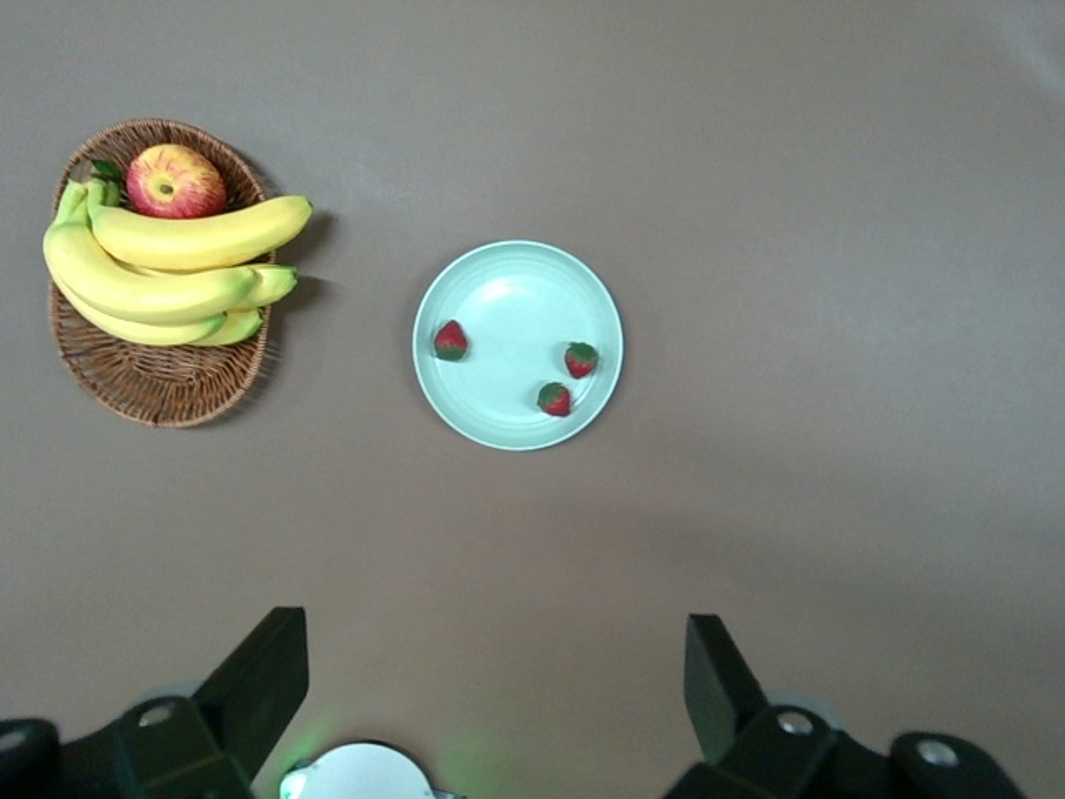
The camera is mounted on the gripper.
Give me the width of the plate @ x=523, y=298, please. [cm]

Roughly 20.0 centimetres.

